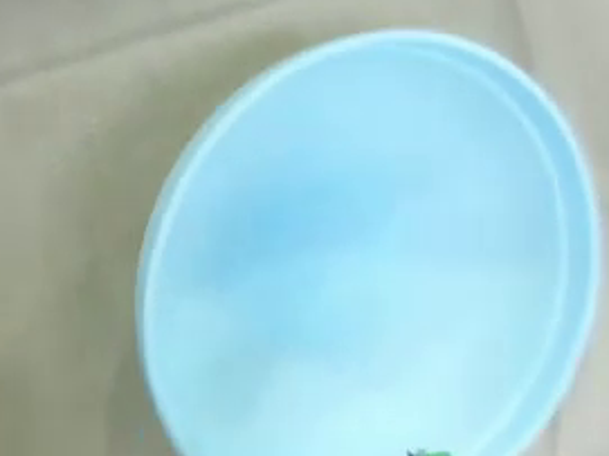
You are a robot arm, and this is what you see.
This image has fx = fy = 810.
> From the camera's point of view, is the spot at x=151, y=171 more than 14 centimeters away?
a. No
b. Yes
b
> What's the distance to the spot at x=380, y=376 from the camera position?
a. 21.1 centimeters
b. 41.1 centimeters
a
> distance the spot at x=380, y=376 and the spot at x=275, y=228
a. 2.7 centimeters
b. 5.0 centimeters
b
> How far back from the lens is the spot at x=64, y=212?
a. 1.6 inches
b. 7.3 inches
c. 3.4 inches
b
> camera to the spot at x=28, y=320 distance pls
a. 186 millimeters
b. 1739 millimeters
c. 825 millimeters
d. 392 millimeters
a
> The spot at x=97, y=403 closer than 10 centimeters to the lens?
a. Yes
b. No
b
